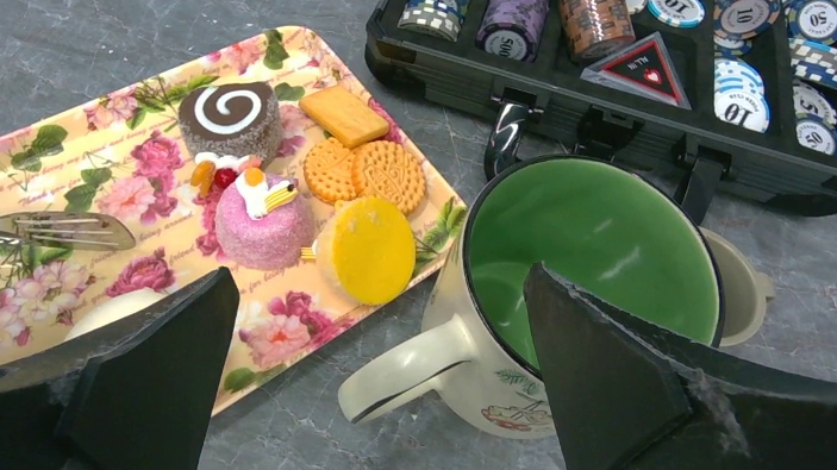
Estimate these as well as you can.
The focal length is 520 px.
Wiping the photo from its right edge toward its left edge, which gets reached sooner, the yellow biscuit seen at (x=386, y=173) or the swirl cake seen at (x=229, y=113)?
Options: the yellow biscuit | the swirl cake
the yellow biscuit
If someone crossed the green-lined mug over to the gripper's opposite side, would it move right or left as seen by the camera?
Options: right | left
left
From the camera's view, which of left or right makes the statement 'the swirl cake seen at (x=229, y=113) lies to the ___ of the yellow biscuit' untrue?
Options: right | left
right
Would the claim 'the green-lined mug sits to the left of the pink cake seen at (x=263, y=243) from the camera's view' be a mistake?
Options: no | yes
yes
